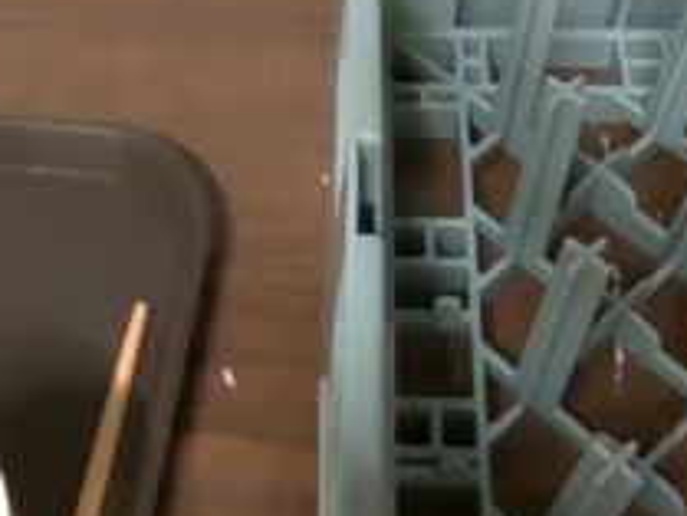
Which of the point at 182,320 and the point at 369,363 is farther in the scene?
the point at 182,320

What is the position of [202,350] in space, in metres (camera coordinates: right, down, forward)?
(-0.047, 0.031, 0.351)

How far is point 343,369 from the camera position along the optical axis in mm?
238

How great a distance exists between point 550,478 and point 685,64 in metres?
0.142

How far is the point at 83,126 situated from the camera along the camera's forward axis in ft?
1.275

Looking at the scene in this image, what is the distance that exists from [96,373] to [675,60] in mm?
214

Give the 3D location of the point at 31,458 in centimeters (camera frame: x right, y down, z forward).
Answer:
(-9.8, 6.3, 32.6)

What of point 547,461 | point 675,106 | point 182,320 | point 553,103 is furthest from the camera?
point 675,106

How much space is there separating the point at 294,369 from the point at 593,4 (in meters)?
0.178

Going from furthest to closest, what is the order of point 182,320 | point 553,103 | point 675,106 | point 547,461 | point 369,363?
point 675,106, point 182,320, point 547,461, point 553,103, point 369,363

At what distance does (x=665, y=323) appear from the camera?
352mm

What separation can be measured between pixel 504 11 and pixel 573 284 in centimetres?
17.1

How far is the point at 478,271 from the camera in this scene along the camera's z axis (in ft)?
1.144

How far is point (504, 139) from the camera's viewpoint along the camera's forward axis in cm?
38.3

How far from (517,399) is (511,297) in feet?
0.125

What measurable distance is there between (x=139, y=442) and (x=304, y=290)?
0.254 feet

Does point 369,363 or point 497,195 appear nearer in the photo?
point 369,363

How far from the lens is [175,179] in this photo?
38.1 centimetres

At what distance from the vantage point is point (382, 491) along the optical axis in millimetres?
221

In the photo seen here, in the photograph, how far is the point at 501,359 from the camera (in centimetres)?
33.2

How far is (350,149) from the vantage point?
0.272 metres

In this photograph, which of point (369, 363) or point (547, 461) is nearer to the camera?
point (369, 363)

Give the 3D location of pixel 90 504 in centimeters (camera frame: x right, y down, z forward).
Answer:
(-7.6, 7.4, 31.3)
